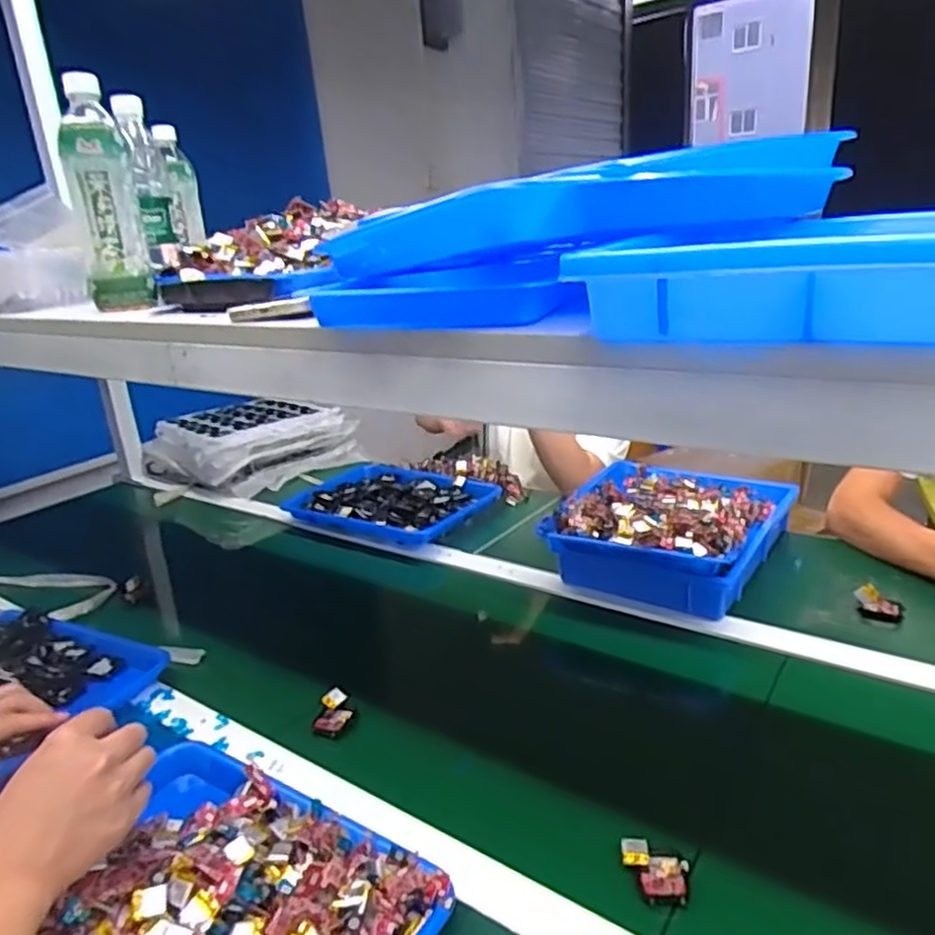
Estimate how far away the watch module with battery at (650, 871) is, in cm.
53.2
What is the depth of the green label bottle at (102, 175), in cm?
70.5
